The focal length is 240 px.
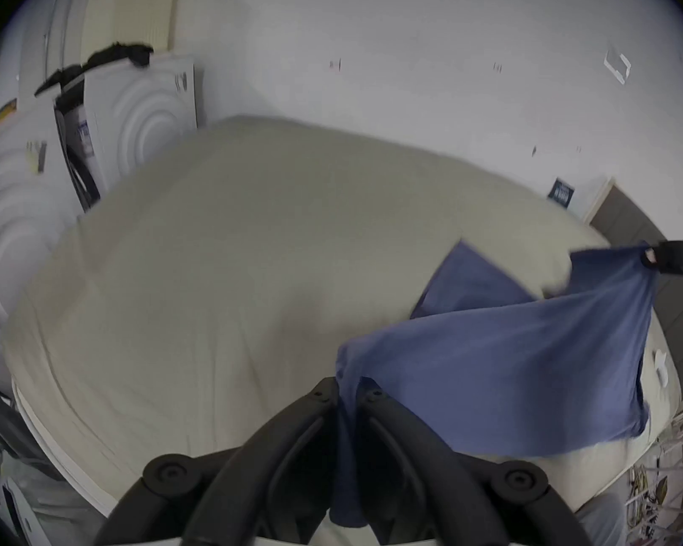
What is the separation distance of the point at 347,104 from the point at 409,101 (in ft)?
0.842

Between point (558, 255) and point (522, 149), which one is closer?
point (558, 255)

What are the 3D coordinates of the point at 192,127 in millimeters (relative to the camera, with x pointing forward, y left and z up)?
(800, 656, 645)

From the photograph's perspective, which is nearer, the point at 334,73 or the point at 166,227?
the point at 166,227

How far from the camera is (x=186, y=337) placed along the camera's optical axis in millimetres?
223

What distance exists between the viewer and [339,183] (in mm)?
486

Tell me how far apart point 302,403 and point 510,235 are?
0.588 meters

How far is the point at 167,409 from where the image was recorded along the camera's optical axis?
168mm

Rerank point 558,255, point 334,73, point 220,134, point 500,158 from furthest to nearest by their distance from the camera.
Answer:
point 500,158 → point 334,73 → point 220,134 → point 558,255

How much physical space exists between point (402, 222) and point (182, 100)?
0.997 m

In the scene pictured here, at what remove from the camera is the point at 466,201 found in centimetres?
54.6

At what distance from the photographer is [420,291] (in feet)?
1.021

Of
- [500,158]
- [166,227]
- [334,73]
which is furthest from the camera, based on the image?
[500,158]

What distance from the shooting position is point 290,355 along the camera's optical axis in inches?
9.12

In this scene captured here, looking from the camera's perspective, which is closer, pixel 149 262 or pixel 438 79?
pixel 149 262

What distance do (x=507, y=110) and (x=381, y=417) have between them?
122.5 centimetres

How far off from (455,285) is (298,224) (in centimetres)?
25.7

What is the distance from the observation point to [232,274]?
0.950ft

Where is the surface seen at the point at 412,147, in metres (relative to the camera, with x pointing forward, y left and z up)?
(0.822, -0.270, 0.486)

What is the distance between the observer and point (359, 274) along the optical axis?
1.043 ft

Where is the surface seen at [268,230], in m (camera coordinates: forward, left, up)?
(0.353, 0.112, 0.066)

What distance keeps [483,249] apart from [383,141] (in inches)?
23.78

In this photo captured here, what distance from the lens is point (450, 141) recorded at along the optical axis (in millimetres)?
881
